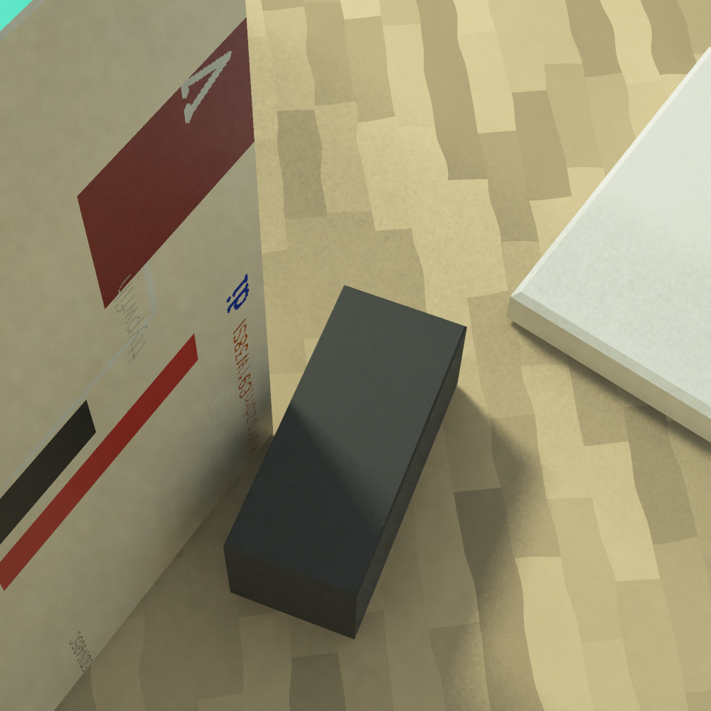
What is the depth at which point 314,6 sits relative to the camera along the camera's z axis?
0.481 metres

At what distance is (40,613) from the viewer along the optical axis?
0.324 m

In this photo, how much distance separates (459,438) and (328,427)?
0.164 ft

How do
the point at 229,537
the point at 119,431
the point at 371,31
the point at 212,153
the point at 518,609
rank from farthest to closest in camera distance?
the point at 371,31 → the point at 518,609 → the point at 229,537 → the point at 119,431 → the point at 212,153

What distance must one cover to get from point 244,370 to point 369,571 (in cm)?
5.7

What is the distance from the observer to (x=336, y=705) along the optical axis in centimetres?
37.0

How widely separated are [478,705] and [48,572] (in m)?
0.117

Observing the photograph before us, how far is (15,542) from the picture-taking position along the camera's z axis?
29.3 cm

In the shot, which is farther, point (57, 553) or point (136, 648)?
point (136, 648)

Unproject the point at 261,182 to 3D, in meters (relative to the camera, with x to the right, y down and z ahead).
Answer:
(-0.028, -0.052, 0.447)

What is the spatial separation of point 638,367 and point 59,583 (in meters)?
0.167

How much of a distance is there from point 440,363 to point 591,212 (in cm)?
7.7

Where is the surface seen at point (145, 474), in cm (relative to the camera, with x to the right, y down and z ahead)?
(-4.7, 2.7, 33.6)

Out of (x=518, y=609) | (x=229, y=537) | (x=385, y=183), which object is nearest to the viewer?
(x=229, y=537)

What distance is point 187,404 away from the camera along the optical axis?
33.6 centimetres

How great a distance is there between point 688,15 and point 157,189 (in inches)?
10.67

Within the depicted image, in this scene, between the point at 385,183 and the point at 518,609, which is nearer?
the point at 518,609

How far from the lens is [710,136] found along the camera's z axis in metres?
0.440

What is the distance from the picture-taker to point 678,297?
1.352 feet

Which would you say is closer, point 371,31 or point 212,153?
point 212,153

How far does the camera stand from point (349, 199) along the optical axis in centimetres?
44.4

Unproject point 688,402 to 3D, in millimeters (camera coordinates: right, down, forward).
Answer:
(89, 13, 398)

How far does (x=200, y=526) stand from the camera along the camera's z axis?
0.392 m
